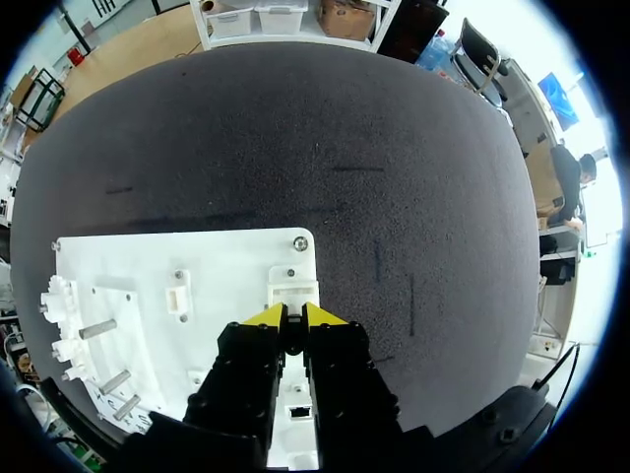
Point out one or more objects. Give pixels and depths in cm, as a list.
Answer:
- white block (293, 292): 11.3 cm

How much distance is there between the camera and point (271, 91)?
0.158 m

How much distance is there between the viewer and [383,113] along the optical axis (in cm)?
16.8

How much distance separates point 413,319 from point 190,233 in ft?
0.619

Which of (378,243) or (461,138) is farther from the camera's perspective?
(461,138)

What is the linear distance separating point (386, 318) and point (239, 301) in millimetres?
112

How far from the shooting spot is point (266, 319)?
3.42 inches

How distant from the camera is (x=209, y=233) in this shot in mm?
131

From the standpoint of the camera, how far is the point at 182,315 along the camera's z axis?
12.0 cm

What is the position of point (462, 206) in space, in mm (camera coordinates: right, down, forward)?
(163, -24, 167)

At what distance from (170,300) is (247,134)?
5.31 inches

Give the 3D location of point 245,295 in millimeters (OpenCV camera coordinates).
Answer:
(-38, 43, 129)

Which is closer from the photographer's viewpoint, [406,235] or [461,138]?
[406,235]

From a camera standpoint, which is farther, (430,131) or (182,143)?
(430,131)

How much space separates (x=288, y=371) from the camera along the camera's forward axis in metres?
0.124

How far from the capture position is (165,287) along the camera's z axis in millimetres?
122

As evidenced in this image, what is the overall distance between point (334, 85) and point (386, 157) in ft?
0.292

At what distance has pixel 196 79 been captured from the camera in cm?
15.2
